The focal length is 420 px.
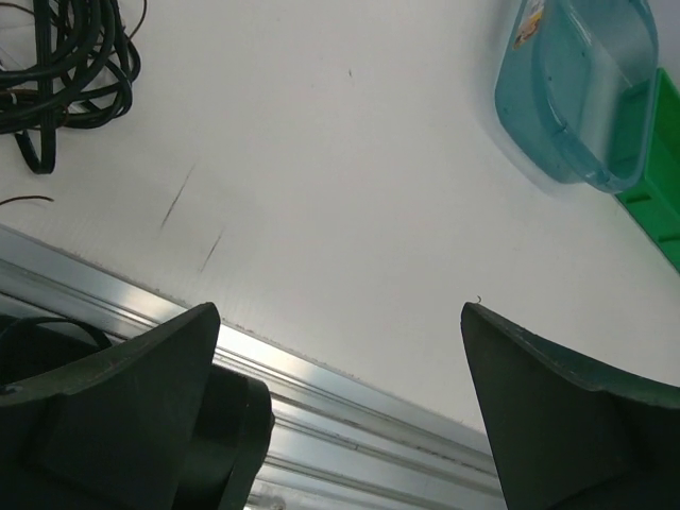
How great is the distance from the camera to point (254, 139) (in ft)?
1.154

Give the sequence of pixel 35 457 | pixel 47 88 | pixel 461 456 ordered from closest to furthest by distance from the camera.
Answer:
pixel 35 457 → pixel 47 88 → pixel 461 456

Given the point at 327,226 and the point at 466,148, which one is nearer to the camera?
the point at 327,226

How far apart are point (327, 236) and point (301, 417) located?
157mm

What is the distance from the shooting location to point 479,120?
0.516m

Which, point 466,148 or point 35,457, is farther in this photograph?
point 466,148

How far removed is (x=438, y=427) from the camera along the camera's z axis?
0.426m

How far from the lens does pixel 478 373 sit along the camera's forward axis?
13.0 centimetres

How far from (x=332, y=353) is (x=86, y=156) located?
0.794 feet

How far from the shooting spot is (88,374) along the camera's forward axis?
0.082 m

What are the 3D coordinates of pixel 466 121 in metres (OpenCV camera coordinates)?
(0.150, -0.169, 0.502)

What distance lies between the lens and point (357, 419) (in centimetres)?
37.6

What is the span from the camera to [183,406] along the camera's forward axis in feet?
0.385

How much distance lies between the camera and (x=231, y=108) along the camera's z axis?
34.4 centimetres

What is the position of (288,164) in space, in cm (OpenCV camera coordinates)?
(-4.8, -8.6, 36.7)

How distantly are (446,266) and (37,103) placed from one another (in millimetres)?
375

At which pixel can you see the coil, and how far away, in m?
(64, 64), 0.238 m

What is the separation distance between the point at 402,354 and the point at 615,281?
0.449 metres
